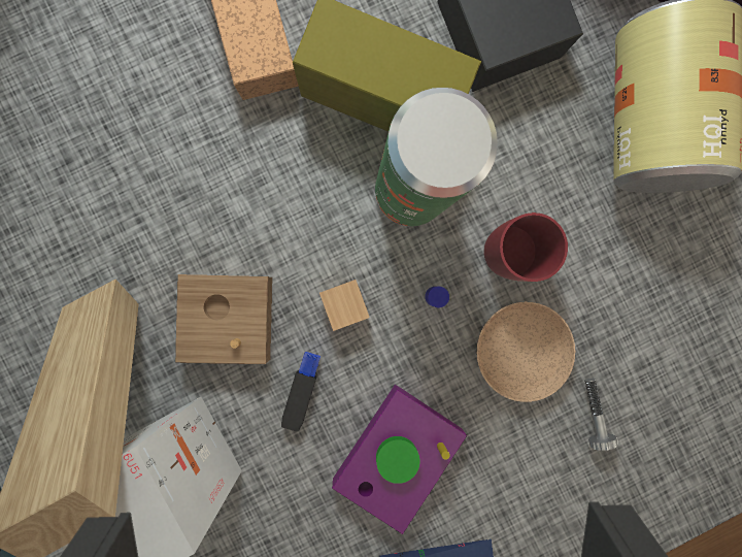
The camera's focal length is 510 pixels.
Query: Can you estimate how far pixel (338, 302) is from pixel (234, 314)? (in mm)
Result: 71 millimeters.
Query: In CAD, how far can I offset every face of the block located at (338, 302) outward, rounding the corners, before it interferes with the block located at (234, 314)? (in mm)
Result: 35 millimeters.
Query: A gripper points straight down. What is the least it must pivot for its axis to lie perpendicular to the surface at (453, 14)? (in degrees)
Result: 90 deg.
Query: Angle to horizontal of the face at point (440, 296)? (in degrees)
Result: 0 deg.
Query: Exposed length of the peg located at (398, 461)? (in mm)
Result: 9 millimeters.
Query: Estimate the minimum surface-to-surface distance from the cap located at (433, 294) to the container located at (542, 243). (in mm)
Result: 36 millimeters.
